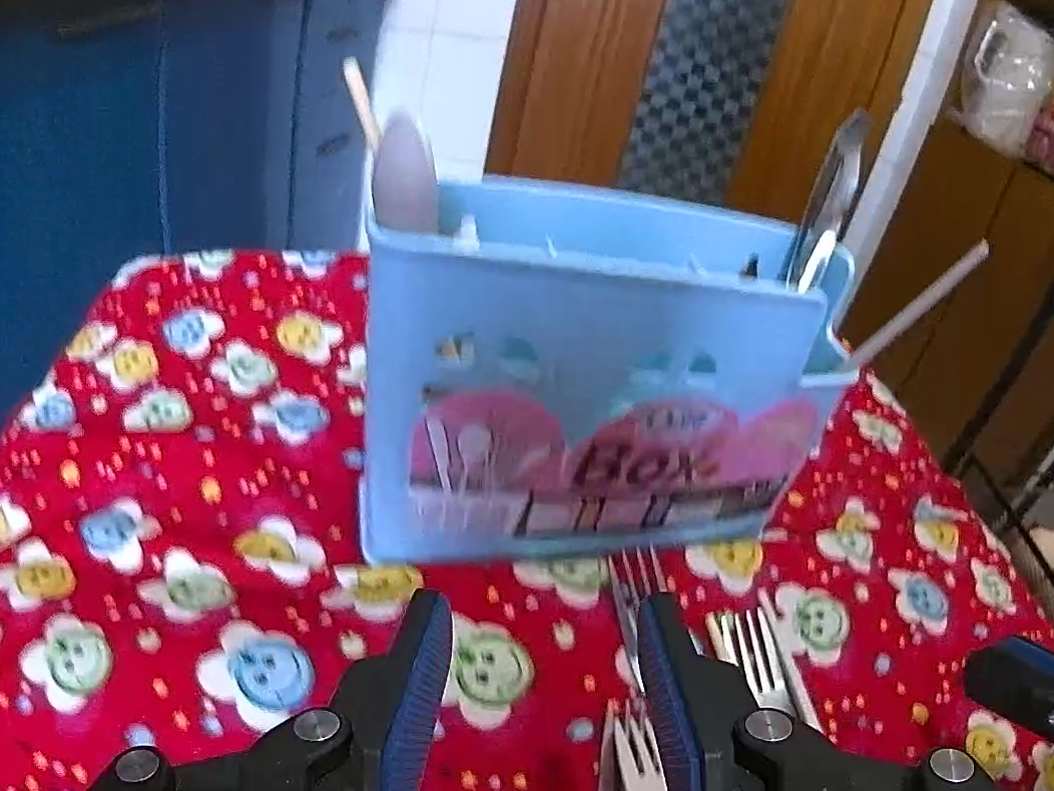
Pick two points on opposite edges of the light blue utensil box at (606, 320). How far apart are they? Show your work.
Physical size ≈ 13.9 cm
Edges: (604, 190), (610, 549)
Size in pixels = √((610 − 604)² + (549 − 190)²) = 359 px
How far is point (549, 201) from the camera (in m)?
0.21
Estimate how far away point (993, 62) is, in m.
0.79
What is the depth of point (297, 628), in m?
0.20
